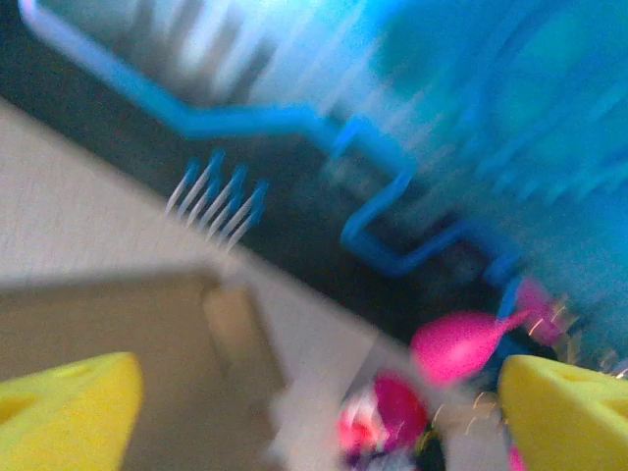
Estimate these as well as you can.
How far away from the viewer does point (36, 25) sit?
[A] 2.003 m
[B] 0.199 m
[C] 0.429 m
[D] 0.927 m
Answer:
C
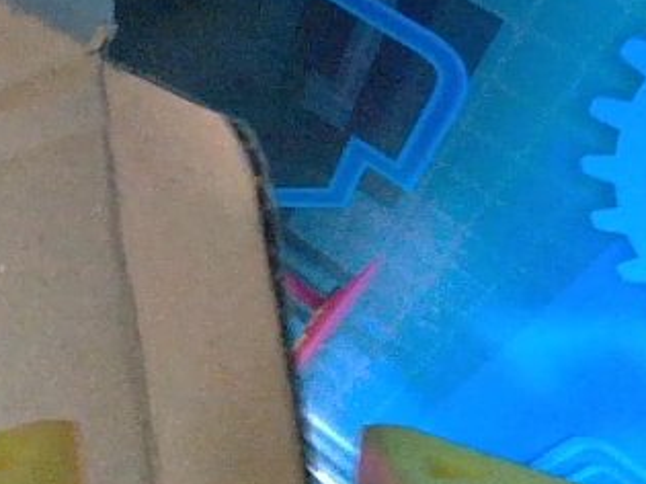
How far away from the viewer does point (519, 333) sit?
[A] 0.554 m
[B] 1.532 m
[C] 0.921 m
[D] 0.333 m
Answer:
A
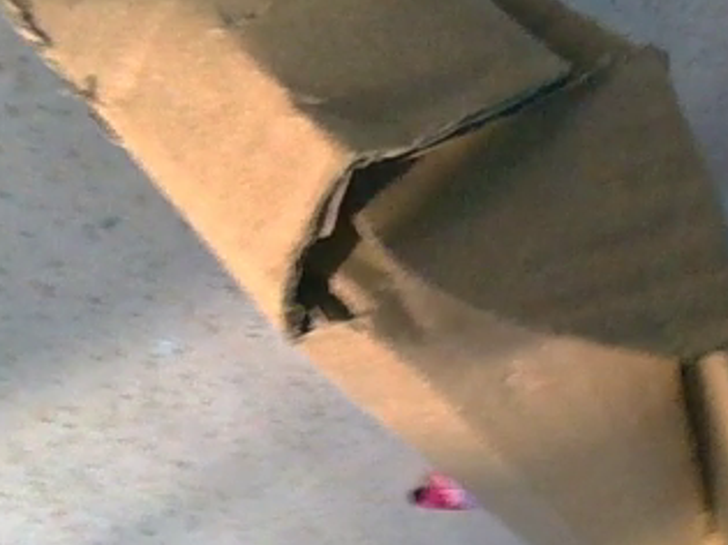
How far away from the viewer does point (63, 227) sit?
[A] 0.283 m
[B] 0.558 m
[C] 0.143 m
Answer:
A
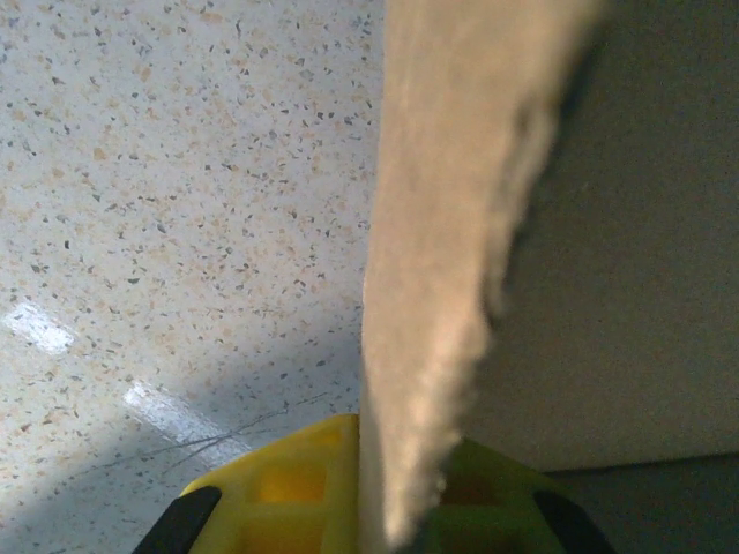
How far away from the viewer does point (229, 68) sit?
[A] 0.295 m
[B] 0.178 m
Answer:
B
